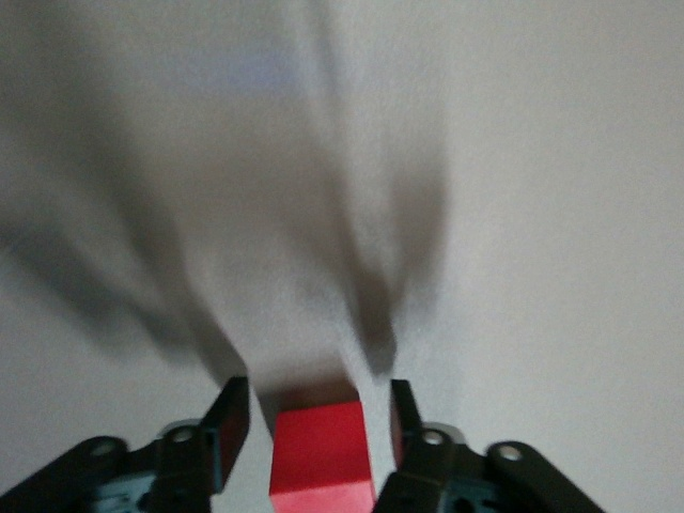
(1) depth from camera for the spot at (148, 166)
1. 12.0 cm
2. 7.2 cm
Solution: 1
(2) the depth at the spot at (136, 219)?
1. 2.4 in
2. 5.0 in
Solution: 2
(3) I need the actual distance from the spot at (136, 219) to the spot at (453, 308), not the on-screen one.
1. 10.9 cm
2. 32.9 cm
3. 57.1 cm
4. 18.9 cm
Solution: 1
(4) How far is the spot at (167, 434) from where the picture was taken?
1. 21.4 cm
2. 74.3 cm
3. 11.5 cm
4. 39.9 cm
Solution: 3
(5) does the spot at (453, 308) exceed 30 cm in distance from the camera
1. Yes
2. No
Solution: 2
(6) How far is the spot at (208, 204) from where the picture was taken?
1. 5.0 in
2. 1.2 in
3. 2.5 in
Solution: 1
